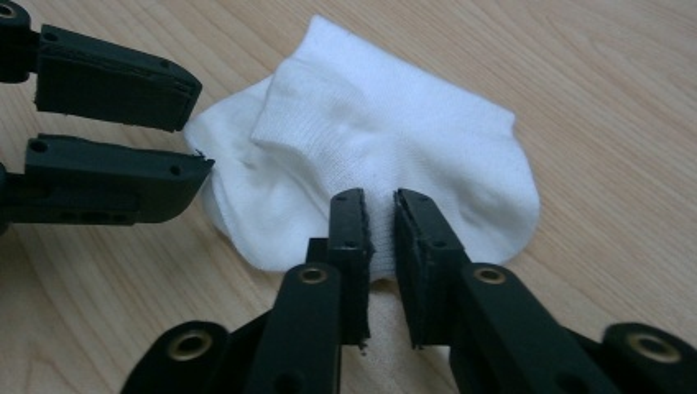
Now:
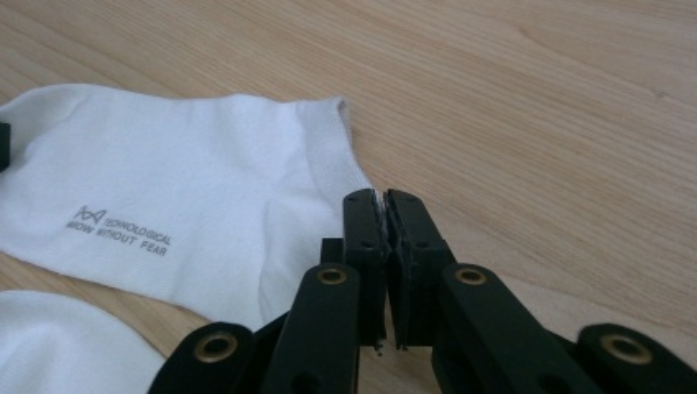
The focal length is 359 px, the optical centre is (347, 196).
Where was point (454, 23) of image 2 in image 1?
out of view
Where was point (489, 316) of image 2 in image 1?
on the gripper
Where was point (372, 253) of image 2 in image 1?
on the gripper
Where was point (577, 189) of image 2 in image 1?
out of view
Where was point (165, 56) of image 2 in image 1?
hidden
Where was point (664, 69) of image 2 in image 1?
out of view
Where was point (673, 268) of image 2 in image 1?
out of view
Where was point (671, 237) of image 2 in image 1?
out of view
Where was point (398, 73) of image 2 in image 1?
out of view
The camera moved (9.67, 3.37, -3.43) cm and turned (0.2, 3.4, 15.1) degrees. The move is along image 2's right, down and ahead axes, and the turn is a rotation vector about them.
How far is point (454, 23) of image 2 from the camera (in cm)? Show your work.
Match in image 1: out of view, so can't triangulate
Estimated depth ≈ 15.9 cm
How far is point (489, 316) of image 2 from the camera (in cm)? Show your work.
Match in image 1: it moves with the camera, so can't triangulate
Estimated depth ≈ 5.8 cm
